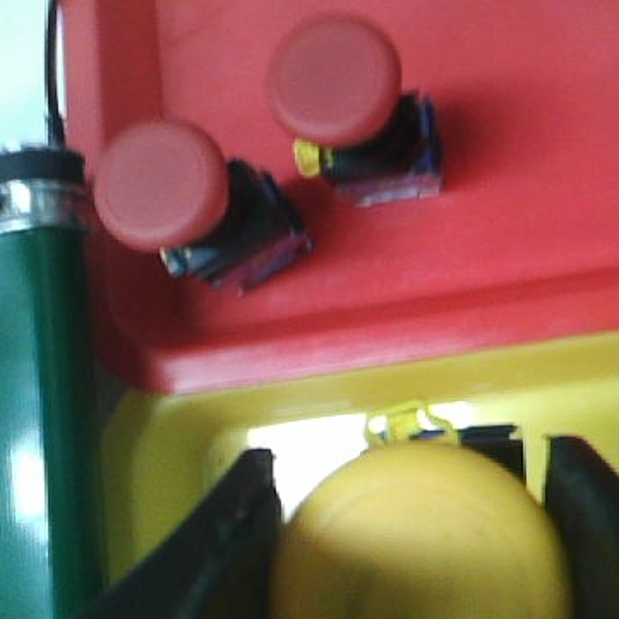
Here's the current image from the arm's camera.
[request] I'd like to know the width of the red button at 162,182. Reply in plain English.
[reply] The physical width of the red button at 162,182 comes out to 36mm.
